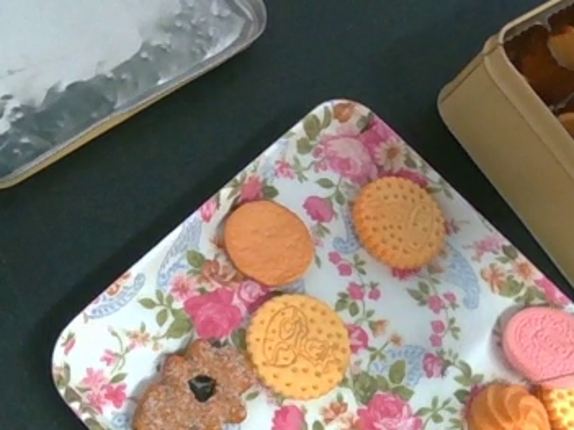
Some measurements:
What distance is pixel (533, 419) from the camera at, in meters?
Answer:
approx. 0.334 meters
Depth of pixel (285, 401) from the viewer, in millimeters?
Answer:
approx. 308 millimeters
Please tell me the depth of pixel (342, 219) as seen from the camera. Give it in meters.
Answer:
approx. 0.358 meters
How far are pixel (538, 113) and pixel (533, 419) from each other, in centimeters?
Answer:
approx. 14.6 centimeters
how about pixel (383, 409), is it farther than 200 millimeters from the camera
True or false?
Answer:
true
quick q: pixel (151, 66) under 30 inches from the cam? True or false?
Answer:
true
